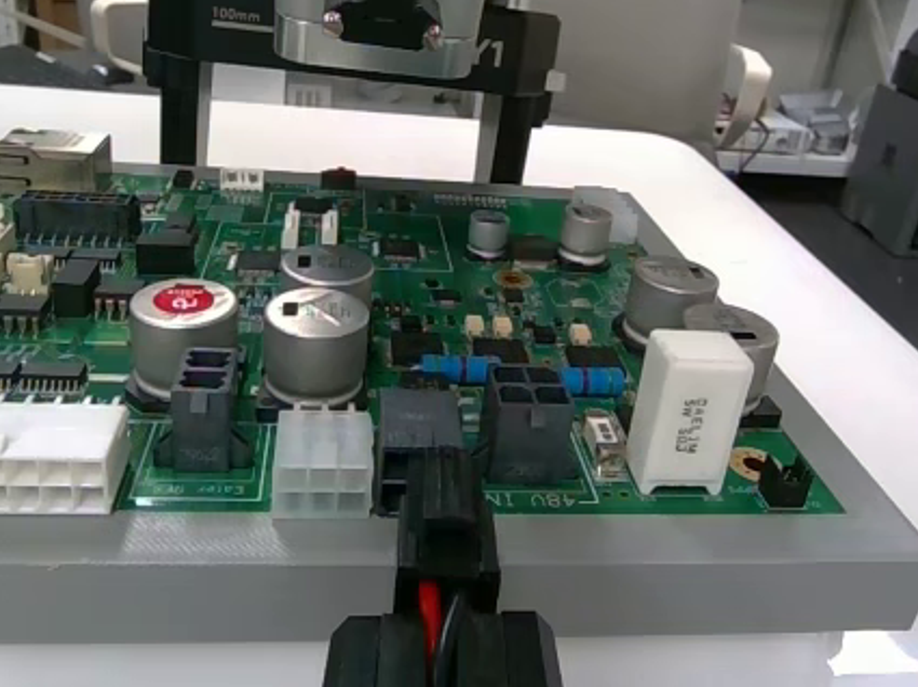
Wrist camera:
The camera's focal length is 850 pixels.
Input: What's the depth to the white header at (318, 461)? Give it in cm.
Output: 12.2 cm, roughly.
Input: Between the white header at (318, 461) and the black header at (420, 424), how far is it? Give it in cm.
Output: Roughly 1.7 cm in a straight line.
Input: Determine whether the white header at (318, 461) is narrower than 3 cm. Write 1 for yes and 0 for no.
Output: 1
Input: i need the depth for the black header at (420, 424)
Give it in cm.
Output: Looks like 13.1 cm.
